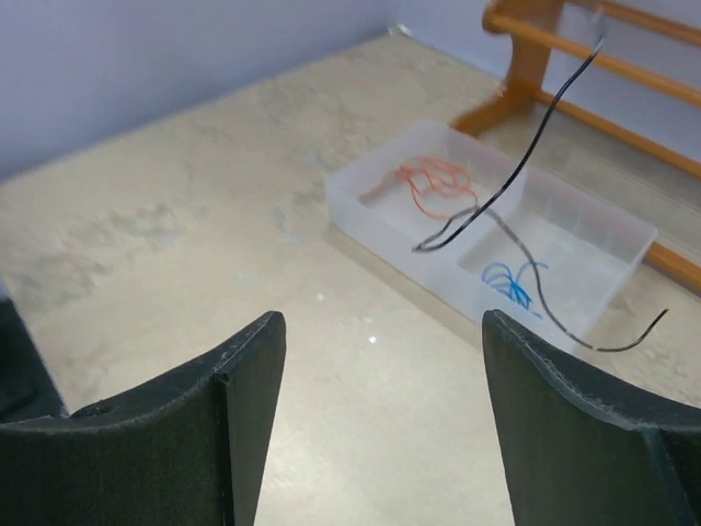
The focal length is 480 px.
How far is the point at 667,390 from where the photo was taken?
0.377 meters

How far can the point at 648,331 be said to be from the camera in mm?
416

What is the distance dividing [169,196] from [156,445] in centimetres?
55.7

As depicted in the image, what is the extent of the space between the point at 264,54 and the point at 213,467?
2.676 ft

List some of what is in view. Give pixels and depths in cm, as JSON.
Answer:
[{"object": "tray", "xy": [583, 236], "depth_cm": 49.2}]

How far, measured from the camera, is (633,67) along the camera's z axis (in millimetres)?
430

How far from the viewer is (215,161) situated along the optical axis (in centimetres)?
62.7

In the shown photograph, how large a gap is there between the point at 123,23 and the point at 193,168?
22.1cm

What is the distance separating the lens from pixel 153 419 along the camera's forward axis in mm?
70

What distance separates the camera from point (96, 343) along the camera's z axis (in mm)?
448

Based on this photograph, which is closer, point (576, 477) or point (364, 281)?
point (576, 477)

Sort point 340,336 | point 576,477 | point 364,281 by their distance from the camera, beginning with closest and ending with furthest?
point 576,477 → point 340,336 → point 364,281

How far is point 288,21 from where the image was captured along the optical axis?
0.795m

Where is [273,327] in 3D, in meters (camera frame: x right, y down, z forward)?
(-0.021, 0.018, 0.133)

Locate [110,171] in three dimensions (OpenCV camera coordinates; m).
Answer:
(-0.301, -0.115, 0.623)

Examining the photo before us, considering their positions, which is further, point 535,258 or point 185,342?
point 535,258

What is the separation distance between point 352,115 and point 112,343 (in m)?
0.431

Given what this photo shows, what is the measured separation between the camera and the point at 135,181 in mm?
606
